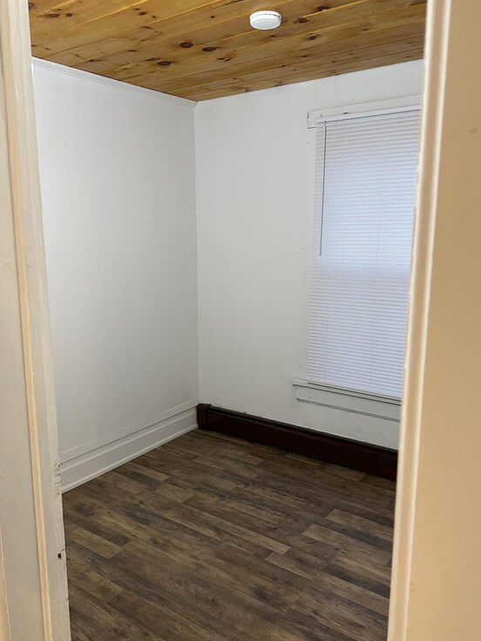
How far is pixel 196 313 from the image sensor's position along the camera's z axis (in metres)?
3.85

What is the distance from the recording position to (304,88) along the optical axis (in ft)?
10.4

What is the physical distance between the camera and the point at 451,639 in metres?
0.48

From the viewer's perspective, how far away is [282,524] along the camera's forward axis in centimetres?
266

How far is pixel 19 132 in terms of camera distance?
89 cm

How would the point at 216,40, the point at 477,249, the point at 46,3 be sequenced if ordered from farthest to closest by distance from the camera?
the point at 216,40, the point at 46,3, the point at 477,249

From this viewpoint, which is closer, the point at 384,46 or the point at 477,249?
the point at 477,249

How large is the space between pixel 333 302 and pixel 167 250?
1.17 metres

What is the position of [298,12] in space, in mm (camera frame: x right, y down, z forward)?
(222, -1186, 2053)

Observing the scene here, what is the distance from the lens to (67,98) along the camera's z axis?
9.24 feet

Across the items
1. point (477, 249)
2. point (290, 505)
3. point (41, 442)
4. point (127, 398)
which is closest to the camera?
point (477, 249)

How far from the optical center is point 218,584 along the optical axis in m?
2.20

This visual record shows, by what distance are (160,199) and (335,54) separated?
1.38 m

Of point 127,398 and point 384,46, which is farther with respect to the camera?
point 127,398

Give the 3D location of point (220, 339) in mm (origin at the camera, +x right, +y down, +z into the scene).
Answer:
(-149, 137, 3771)

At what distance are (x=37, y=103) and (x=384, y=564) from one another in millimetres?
2808

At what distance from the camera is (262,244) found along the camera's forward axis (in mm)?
3471

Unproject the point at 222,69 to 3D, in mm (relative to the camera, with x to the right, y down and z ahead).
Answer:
(-97, -1354, 2863)

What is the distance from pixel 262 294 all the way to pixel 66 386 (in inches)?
54.9

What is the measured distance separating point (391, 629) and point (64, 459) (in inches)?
108

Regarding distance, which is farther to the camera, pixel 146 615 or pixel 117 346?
pixel 117 346

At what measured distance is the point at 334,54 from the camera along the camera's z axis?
2653 millimetres

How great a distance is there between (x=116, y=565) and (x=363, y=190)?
2361mm
